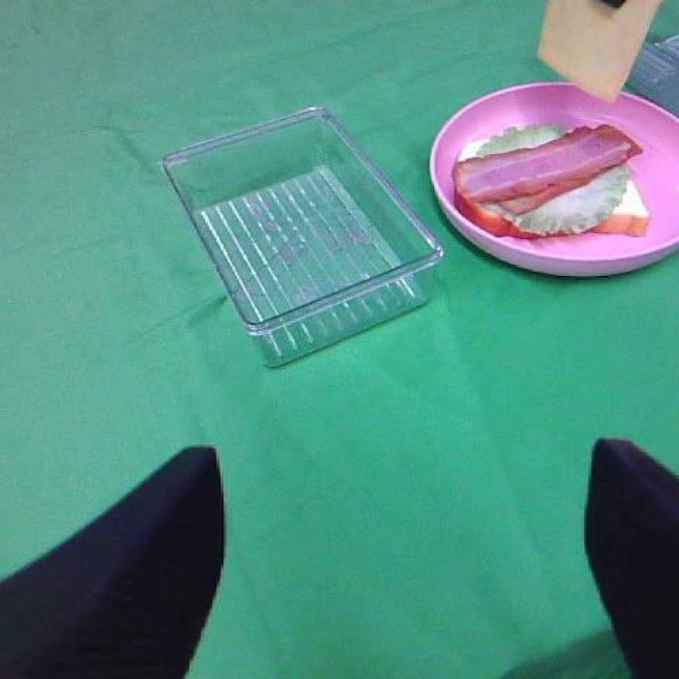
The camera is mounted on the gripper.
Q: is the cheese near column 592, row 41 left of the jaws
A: no
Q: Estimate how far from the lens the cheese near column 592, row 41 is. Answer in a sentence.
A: The estimated depth of the cheese near column 592, row 41 from the camera is 48.8 centimeters.
